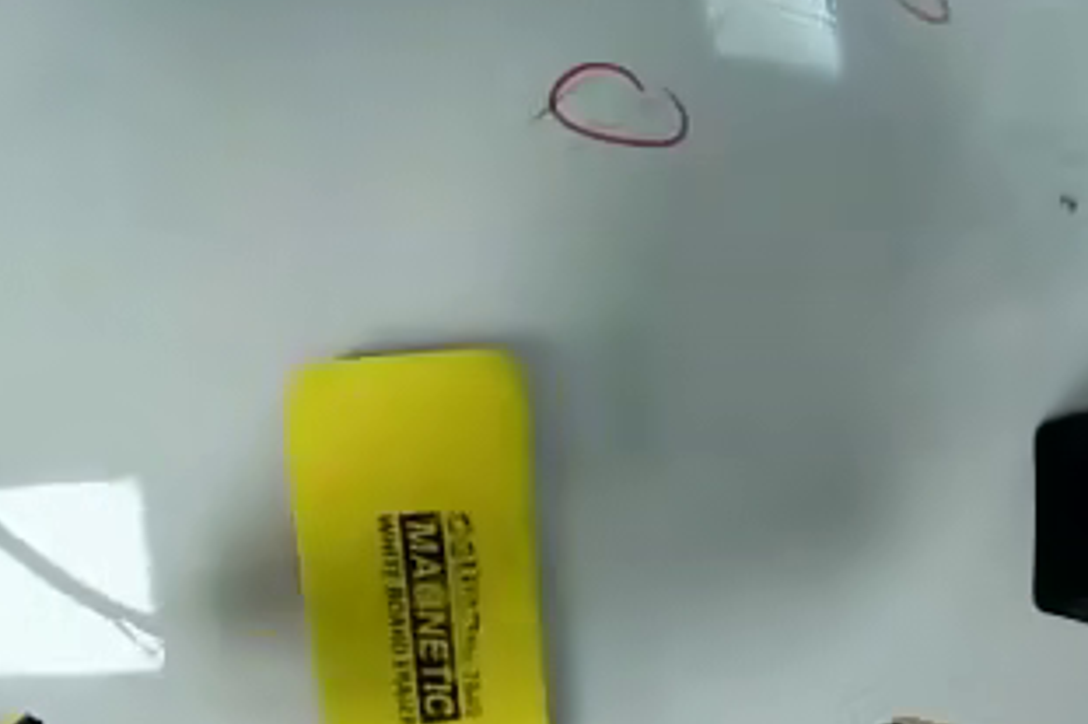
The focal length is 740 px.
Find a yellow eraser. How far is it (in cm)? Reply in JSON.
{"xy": [411, 449], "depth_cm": 14.5}
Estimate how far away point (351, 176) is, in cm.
17.0
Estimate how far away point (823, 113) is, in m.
0.191
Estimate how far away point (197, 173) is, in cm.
16.4
